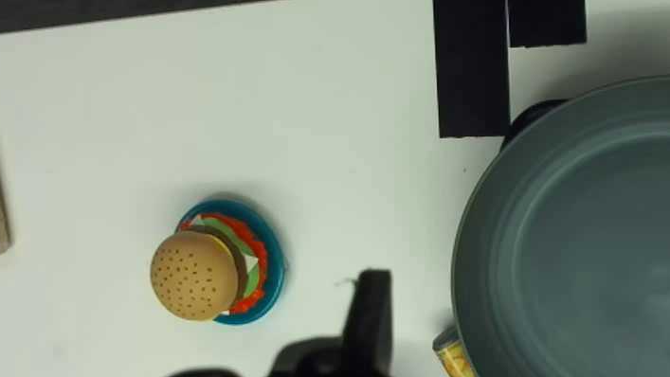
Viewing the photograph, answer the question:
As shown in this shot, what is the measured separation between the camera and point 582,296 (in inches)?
17.09

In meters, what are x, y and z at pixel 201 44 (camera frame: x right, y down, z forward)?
(-0.098, -0.109, 0.550)

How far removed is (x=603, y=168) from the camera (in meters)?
0.410

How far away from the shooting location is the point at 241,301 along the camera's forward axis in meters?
0.542

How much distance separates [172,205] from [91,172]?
7.9 centimetres

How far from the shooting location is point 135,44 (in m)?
0.574

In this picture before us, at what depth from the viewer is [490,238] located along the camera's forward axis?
42.7cm

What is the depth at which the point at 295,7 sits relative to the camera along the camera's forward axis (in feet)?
1.686

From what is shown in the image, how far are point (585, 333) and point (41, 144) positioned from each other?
466mm

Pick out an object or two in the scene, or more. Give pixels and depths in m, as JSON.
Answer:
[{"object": "small can", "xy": [460, 369], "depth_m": 0.471}]

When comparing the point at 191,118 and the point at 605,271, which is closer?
the point at 605,271

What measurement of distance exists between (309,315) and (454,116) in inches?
7.55

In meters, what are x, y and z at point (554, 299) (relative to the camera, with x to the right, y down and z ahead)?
(0.144, 0.073, 0.439)

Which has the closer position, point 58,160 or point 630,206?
point 630,206

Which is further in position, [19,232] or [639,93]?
[19,232]

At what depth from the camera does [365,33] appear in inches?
19.51

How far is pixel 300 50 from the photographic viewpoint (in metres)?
0.518

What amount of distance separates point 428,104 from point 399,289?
0.137 m
